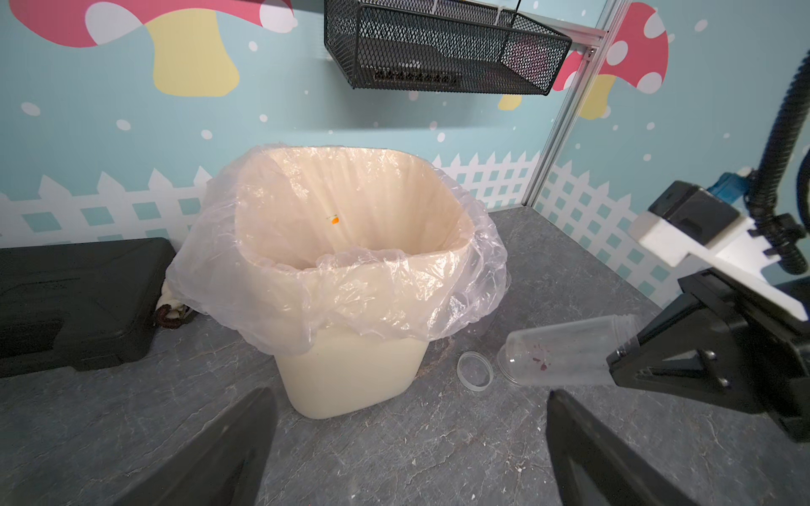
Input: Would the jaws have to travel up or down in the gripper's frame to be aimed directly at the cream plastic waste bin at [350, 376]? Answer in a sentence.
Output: For pointing at the cream plastic waste bin at [350, 376], the required vertical shift in the gripper's own frame is down.
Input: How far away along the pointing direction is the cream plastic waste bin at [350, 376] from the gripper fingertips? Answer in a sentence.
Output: For the fingertips to be even with the cream plastic waste bin at [350, 376], the arm must advance 14cm.
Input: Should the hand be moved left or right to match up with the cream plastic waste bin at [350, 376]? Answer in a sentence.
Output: In this image, the cream plastic waste bin at [350, 376] sits on the gripper's left.
